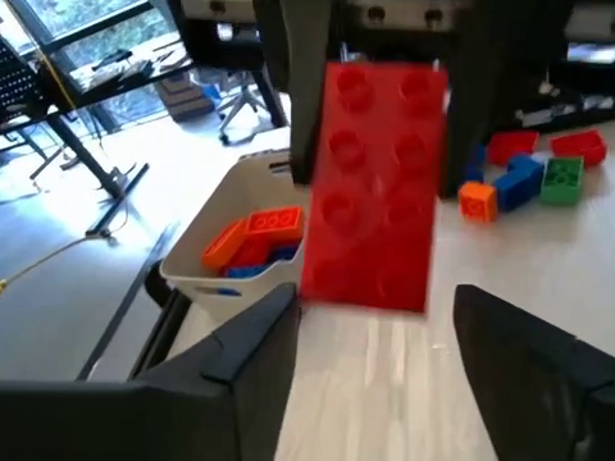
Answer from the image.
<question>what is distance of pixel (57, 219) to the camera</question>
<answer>I'd estimate 311.4 centimeters.</answer>
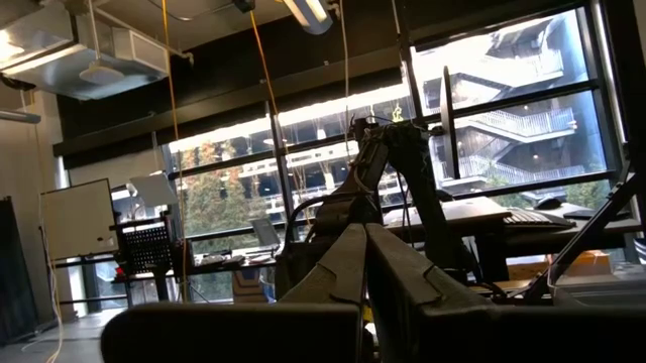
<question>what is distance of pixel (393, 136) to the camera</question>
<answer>I'd estimate 55.5 centimeters.</answer>
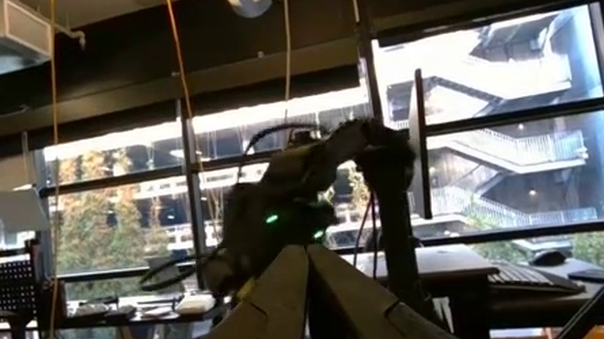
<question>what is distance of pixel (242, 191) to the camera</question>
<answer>I'd estimate 45.4 centimeters.</answer>
